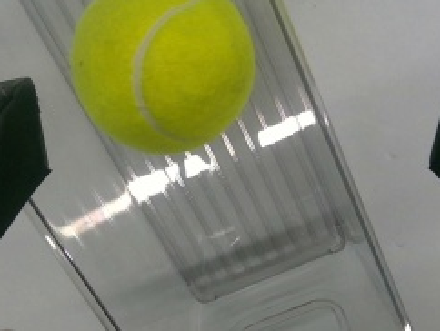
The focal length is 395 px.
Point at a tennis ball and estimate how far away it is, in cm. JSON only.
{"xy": [160, 62], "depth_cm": 11.8}
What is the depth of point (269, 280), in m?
0.220
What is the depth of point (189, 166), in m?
0.198
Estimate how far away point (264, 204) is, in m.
0.206
